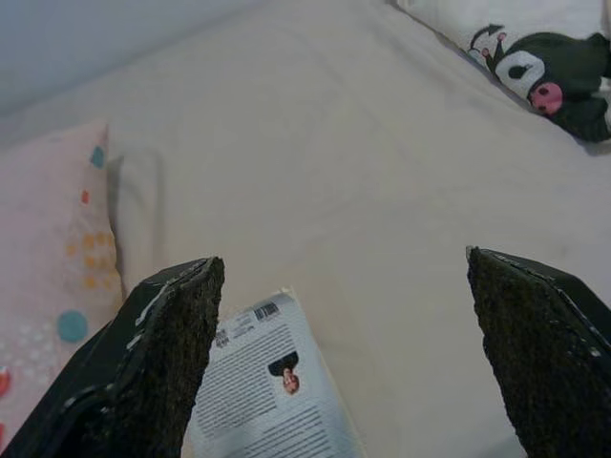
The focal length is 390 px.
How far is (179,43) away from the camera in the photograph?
2.812 ft

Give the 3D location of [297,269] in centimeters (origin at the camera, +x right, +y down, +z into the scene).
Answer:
(-1.5, 4.3, 43.5)

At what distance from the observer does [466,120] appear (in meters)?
0.51

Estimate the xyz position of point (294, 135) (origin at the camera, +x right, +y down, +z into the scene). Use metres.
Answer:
(-0.024, -0.138, 0.565)

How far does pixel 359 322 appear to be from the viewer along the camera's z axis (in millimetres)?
383

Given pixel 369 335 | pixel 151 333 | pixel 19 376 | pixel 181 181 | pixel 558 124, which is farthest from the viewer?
pixel 181 181

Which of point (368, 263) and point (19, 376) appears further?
point (368, 263)

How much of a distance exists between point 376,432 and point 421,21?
2.061 ft

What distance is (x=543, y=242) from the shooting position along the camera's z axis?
38.9cm

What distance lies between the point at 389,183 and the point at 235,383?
284 millimetres

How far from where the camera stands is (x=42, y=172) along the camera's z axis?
439mm

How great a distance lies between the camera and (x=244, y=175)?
1.770ft

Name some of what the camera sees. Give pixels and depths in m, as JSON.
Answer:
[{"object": "booklet", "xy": [272, 396], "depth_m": 0.357}]

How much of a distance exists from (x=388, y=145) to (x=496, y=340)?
0.45 m

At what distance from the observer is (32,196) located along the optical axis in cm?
41.2

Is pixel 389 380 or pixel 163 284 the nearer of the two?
pixel 163 284

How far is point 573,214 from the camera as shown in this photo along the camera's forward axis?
1.315 feet

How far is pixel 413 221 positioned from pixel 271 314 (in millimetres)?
187
